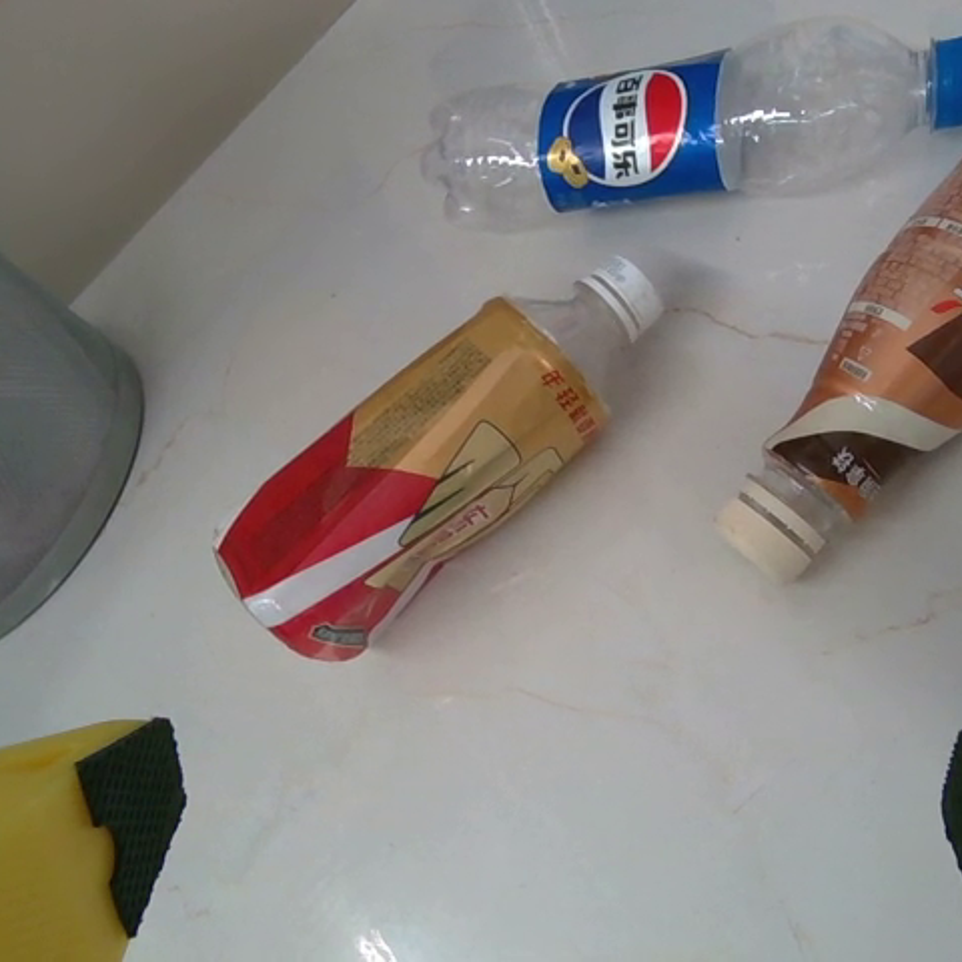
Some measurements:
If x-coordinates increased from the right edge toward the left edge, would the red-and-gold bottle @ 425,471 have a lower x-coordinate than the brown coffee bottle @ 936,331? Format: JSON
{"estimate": "no"}
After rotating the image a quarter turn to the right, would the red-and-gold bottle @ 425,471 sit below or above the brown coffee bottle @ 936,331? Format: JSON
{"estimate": "above"}
